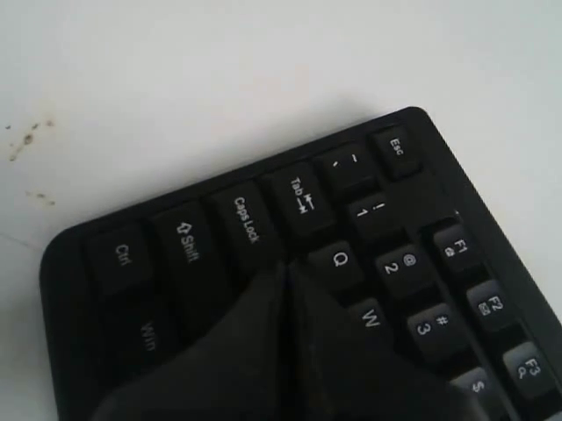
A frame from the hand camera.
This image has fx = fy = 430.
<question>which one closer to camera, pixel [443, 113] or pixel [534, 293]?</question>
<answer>Pixel [534, 293] is nearer the lens.</answer>
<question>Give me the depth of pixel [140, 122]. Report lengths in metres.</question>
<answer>0.167 m.</answer>
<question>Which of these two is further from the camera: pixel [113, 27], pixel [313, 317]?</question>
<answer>I'd go with pixel [113, 27].</answer>
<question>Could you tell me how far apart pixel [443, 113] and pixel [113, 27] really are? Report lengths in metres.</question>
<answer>The distance is about 0.141 m.</answer>
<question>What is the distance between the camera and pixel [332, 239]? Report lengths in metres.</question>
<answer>I'd say 0.135 m.</answer>
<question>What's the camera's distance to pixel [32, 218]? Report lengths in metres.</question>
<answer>It's roughly 0.150 m from the lens.</answer>
